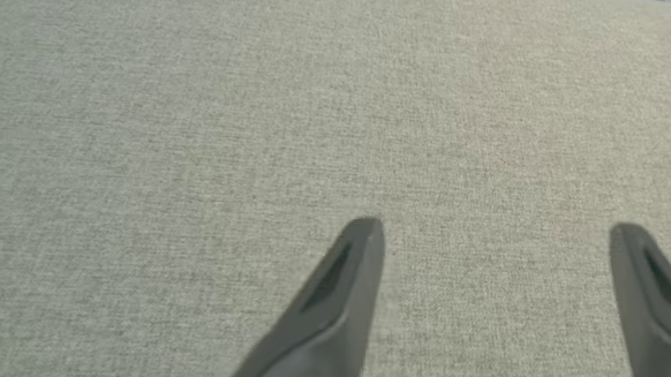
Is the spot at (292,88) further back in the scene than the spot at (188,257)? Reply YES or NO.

YES.

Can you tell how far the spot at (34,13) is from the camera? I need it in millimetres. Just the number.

290

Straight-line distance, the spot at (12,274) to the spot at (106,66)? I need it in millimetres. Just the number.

103

